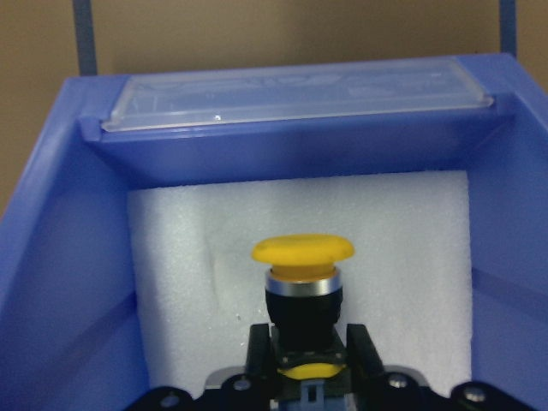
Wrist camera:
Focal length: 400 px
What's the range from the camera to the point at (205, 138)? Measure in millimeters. 159
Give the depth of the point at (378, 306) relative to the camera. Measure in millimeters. 199
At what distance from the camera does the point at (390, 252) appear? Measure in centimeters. 19.8
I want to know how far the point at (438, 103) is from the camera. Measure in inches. 6.3
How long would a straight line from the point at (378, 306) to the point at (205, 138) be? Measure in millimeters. 118
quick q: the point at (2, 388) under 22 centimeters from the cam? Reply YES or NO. YES
